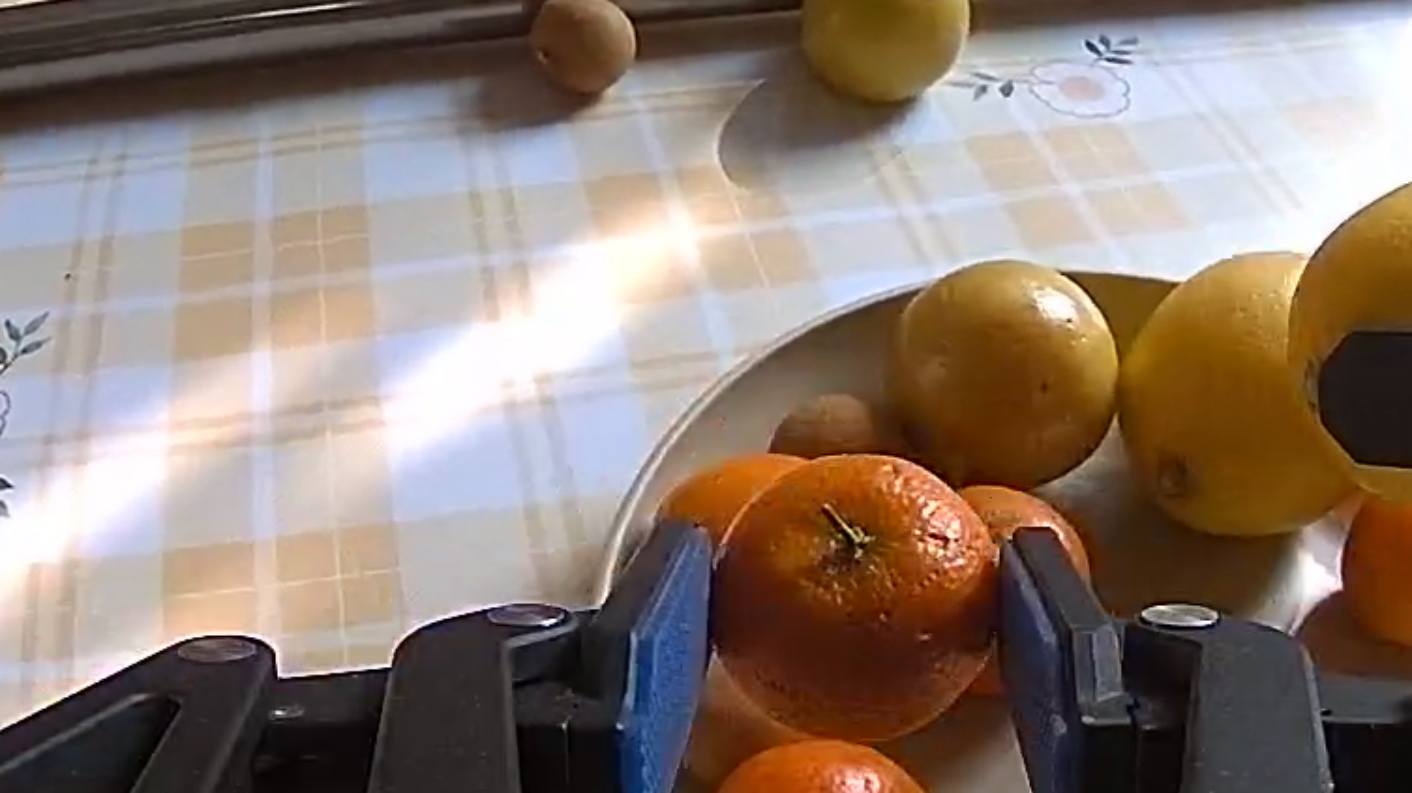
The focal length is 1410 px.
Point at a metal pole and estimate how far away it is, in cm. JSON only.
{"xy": [124, 34], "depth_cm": 35.6}
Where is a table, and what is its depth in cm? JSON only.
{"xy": [124, 269], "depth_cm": 31.3}
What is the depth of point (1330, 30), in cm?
45.8
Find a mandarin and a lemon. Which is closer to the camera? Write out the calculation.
Mandarin: pixel (856, 587), depth ≈ 14.6 cm
Lemon: pixel (884, 15), depth ≈ 38.1 cm
Comparison: 14.6 < 38.1
Closer: mandarin
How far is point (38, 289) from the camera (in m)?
0.30
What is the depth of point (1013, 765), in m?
0.23
